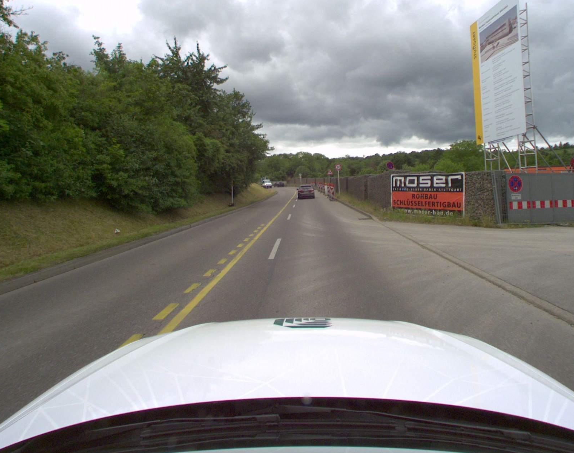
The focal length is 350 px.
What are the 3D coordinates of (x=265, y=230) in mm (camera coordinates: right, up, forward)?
(-748, -100, 12668)

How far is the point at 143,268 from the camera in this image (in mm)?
6997

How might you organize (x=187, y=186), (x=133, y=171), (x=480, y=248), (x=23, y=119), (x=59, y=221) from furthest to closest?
(x=187, y=186)
(x=133, y=171)
(x=59, y=221)
(x=23, y=119)
(x=480, y=248)

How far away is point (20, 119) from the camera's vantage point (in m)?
8.60

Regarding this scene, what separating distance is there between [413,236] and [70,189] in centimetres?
1044

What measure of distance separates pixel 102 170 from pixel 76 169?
1.49m

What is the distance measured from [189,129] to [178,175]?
9.97 meters

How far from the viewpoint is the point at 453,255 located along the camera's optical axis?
7203 millimetres

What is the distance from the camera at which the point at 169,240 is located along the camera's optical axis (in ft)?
35.3

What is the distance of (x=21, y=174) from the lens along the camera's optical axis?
905cm

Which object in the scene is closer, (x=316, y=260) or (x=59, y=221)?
(x=316, y=260)

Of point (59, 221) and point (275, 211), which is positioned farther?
point (275, 211)

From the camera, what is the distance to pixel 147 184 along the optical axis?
44.6 ft

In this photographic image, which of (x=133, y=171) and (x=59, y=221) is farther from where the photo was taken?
(x=133, y=171)

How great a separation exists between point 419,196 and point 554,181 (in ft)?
15.2

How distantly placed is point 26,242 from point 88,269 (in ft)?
8.51

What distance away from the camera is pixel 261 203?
32151 mm

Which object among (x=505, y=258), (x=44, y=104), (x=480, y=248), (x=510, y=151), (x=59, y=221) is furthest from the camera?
(x=510, y=151)

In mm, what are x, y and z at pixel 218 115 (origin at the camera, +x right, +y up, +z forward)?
(-6146, 9840, 30439)

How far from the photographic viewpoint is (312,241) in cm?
972

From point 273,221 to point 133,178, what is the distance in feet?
19.7

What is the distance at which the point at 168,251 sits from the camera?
8752 millimetres

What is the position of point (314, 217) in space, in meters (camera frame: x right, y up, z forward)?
(1.37, 0.49, 17.00)
